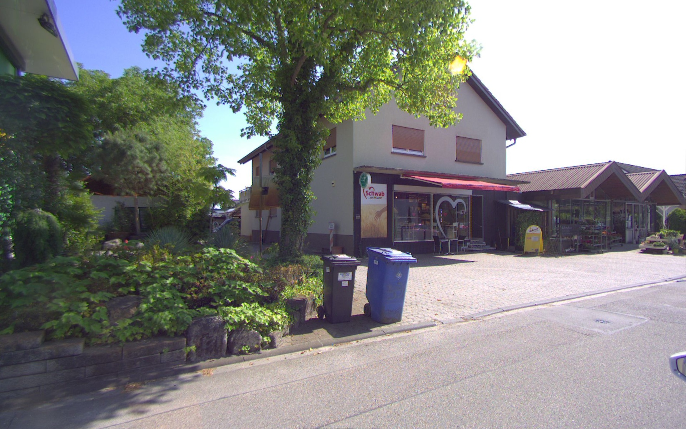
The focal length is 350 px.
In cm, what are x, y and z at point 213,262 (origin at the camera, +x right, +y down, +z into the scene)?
(-210, 70, 557)

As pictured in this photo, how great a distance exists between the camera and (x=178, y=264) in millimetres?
4857

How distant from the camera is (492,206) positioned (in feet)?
63.1

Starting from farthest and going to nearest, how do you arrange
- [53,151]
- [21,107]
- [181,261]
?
[53,151] → [21,107] → [181,261]

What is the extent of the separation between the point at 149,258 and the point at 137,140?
47.7 feet

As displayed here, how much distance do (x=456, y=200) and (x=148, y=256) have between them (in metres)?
16.9

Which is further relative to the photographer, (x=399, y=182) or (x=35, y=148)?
(x=399, y=182)

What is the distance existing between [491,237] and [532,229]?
2568 mm

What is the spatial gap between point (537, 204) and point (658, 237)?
21.3 feet

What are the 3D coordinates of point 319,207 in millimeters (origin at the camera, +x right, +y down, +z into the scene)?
(-1287, -438, 17544)

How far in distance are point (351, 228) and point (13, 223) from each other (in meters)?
11.0

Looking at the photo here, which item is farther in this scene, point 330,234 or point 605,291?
point 330,234

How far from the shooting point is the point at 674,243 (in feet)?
60.6

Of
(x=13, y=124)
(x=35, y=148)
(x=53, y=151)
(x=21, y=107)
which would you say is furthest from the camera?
(x=53, y=151)

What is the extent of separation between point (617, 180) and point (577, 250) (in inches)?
255

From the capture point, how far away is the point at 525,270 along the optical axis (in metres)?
11.4

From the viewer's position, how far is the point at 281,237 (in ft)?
27.2

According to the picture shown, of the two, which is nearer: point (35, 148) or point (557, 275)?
point (35, 148)

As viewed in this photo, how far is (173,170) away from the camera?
1811cm

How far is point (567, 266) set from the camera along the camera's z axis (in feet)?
40.6

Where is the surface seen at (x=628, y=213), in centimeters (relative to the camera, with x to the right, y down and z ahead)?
(1880, -22, 2336)

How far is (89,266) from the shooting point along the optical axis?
4.53 metres

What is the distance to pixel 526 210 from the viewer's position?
18.1 m
